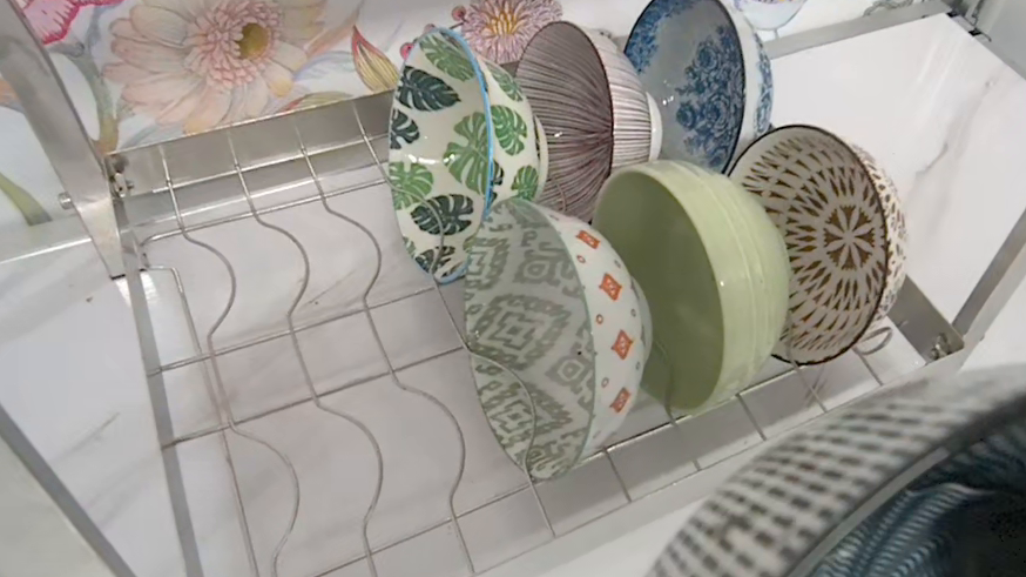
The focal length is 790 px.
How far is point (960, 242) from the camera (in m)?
0.54
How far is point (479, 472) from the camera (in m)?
0.41
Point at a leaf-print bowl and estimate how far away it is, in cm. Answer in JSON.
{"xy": [457, 119], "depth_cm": 46.3}
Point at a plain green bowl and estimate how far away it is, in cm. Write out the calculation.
Position in the image: (683, 222)
Edges: (665, 161), (737, 392)
Size in pixels = √((737 - 665)² + (392 - 161)²) = 242 px
Physical size ≈ 9.9 cm
Distance = focal length · physical size / size in pixels = 790 · 9.9 / 242 = 32.3 cm
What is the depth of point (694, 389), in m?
0.36
